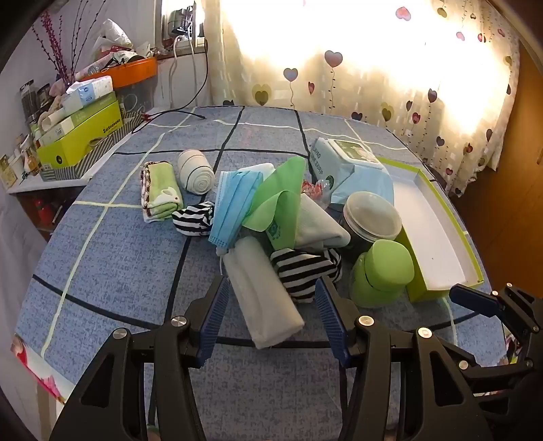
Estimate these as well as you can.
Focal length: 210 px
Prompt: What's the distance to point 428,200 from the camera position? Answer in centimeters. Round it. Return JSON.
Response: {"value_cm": 33}

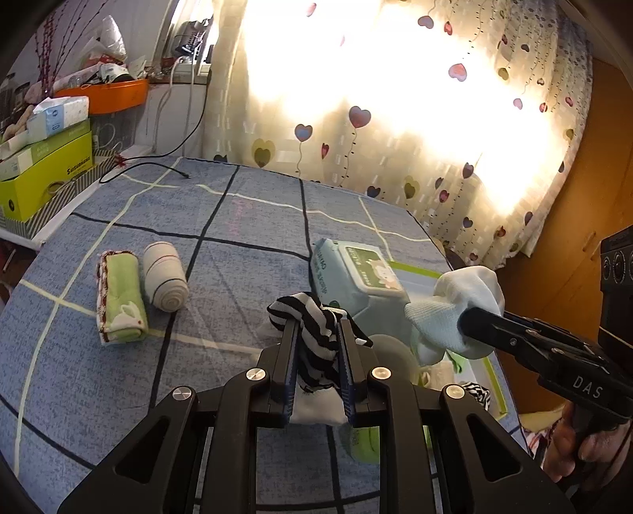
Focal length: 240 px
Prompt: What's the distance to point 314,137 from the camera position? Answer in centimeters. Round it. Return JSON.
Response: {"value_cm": 56}

